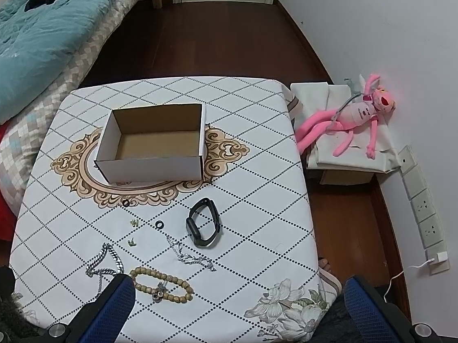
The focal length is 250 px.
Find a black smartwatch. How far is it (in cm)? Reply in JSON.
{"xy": [192, 230], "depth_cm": 36.6}
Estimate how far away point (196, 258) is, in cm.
36.8
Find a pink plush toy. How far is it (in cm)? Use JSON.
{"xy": [378, 101], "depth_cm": 71.6}
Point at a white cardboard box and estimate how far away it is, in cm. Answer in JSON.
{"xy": [145, 143], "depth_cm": 44.9}
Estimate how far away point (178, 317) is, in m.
0.330
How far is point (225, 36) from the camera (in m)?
1.419
